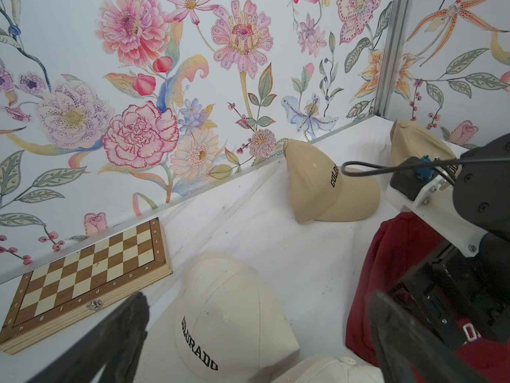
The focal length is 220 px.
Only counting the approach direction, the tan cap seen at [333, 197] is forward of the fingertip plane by 0.33 m.
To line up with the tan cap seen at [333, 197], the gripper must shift right.
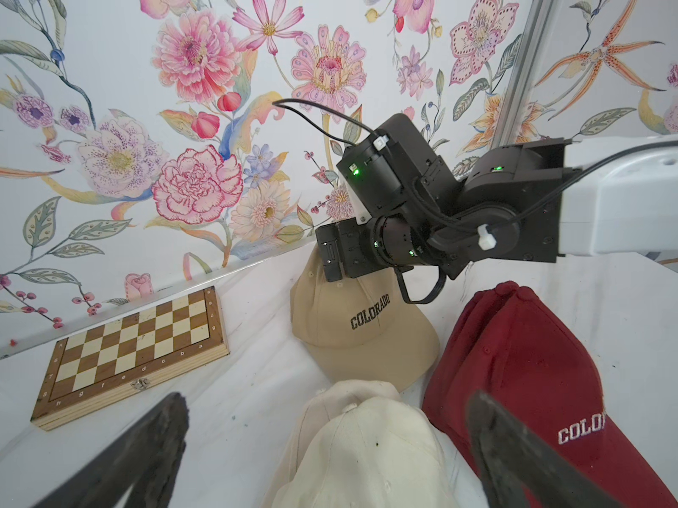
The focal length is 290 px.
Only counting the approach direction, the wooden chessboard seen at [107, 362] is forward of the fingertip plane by 0.23 m.
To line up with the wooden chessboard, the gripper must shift left.
